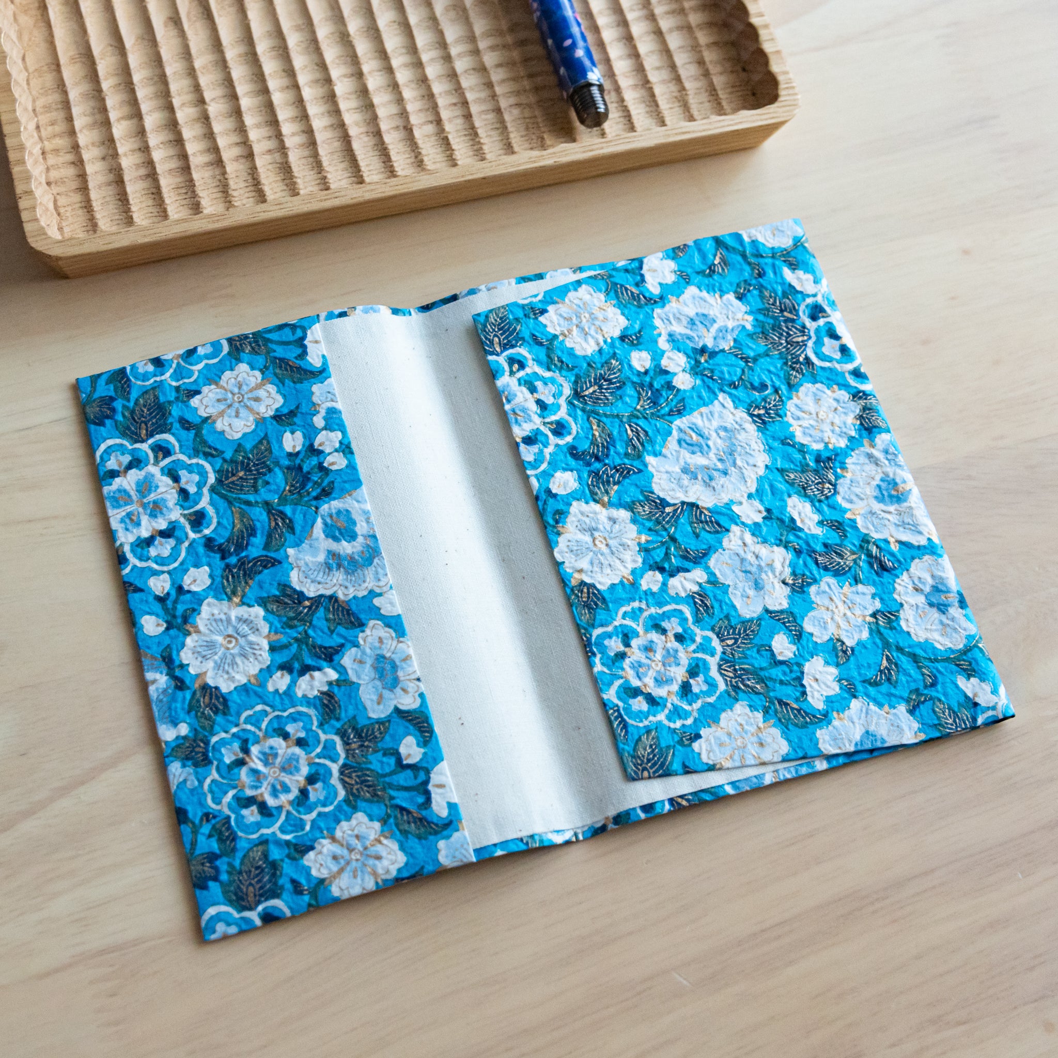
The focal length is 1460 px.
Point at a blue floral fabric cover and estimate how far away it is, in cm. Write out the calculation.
Location: (326, 602)
Endpoints: (142, 647), (916, 494)
Span in the image = √((916 - 142)² + (647 - 494)²) = 789 px
Physical span ≈ 22.2 cm
Depth = focal length · physical span / span in the image = 1460 · 22.2 / 789 = 41.1 cm
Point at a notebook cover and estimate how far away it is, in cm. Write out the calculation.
Location: (269, 629)
Endpoints: (197, 346), (337, 896)
Span in the image = √((337 - 197)² + (896 - 346)²) = 568 px
Physical span ≈ 15.6 cm
Depth = focal length · physical span / span in the image = 1460 · 15.6 / 568 = 40.1 cm
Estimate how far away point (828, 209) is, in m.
0.47
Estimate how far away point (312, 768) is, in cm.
39.3
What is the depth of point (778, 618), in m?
0.41
